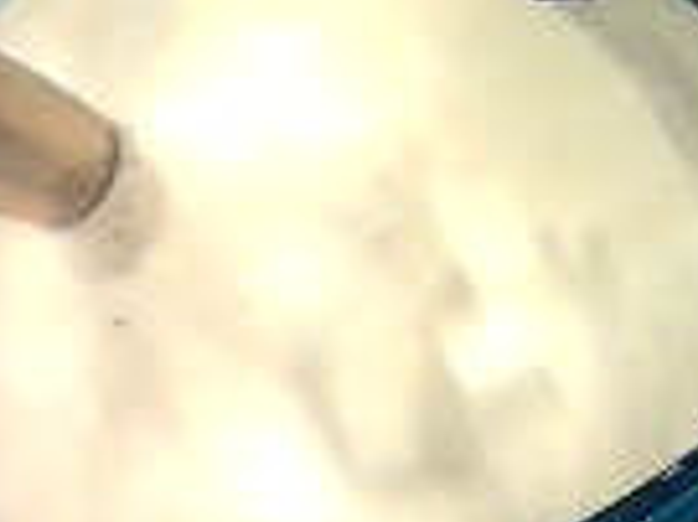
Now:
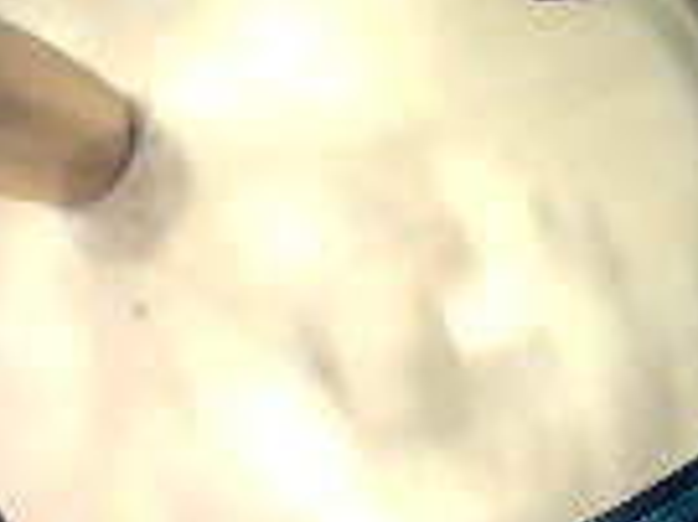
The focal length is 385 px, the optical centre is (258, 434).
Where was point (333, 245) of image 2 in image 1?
[310, 258]
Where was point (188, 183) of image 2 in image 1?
[171, 199]
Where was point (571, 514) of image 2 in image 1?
[555, 520]
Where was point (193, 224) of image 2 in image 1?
[176, 241]
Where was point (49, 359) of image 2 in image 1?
[37, 373]
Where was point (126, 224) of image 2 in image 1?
[111, 242]
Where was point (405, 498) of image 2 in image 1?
[388, 511]
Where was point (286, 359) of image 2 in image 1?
[266, 371]
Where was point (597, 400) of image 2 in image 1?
[582, 406]
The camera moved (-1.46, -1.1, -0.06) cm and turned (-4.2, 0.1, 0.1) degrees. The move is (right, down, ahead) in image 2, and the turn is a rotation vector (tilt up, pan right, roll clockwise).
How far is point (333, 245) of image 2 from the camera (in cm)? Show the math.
Same point in image 1: (310, 258)
Lens distortion: too large to triangulate
Estimated depth ≈ 22.3 cm
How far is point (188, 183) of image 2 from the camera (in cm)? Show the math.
Same point in image 1: (171, 199)
Lens distortion: too large to triangulate
Estimated depth ≈ 23.3 cm
